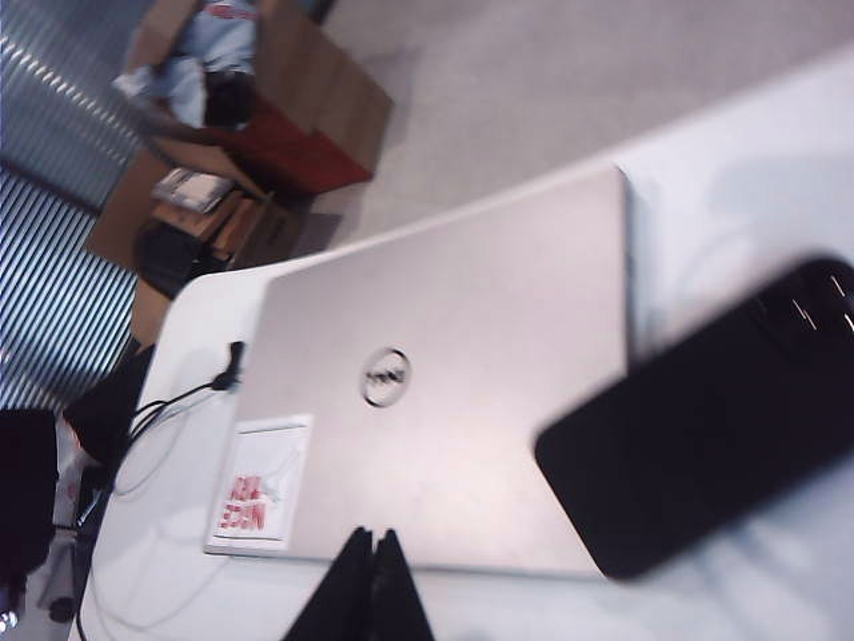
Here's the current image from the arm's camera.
Query: If this photo were mirrored horizontally, on which side of the phone would the gripper appear, left or right?
Result: Right
Query: If the arm picks up the laptop and sets it down on the phone, is its sideways motion in the image rightward?
Result: Yes
